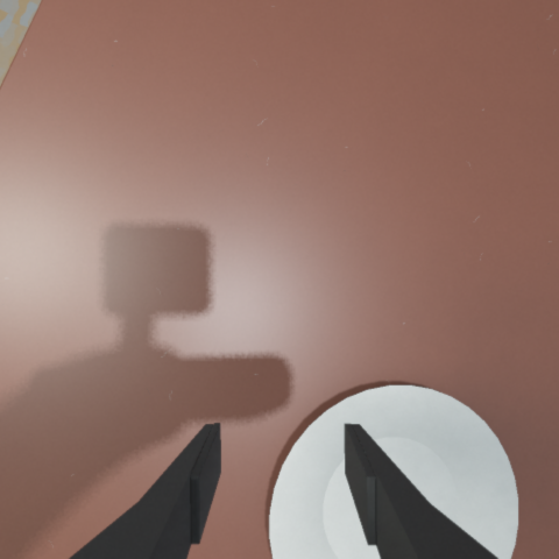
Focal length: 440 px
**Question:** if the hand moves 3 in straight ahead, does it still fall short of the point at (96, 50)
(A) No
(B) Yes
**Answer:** B

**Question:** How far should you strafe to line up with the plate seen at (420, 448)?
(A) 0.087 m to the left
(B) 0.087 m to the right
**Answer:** B

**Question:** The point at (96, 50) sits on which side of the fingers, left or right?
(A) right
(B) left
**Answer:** B

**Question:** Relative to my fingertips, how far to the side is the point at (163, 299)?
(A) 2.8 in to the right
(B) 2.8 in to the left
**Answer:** B

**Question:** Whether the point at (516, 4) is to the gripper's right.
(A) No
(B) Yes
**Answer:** B

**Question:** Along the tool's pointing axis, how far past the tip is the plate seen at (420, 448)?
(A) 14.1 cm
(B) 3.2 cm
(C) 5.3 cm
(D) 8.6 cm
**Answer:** A

